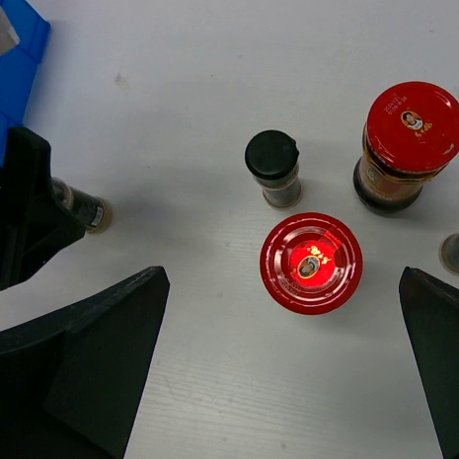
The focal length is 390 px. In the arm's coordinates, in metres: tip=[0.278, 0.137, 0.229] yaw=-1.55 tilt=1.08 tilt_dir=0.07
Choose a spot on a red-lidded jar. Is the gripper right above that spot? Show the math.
Red-lidded jar: pixel (311, 263)
Going straight down, the gripper lands at: (297, 287)
Gap right in the image ≈ 0.009 m
Gap up in the image ≈ 0.016 m
Image right, in the arm's axes = (cos(yaw), sin(yaw)) = (cos(-1.55), sin(-1.55)) = (0.021, -1.000)
Image up, in the arm's axes = (-sin(yaw), cos(yaw)) = (1.000, 0.021)
Move = gap right × image right + gap up × image up = 0.009 × (0.021, -1.000) + 0.016 × (1.000, 0.021) = (0.016, -0.009) m
Target = tip + move = (0.278, 0.137) + (0.016, -0.009) = (0.294, 0.128) m
Distance to move = √(0.016² + (-0.009)²) = 0.018 m
Lined up (within 0.02 m)? 0.018 < 0.02, so yes
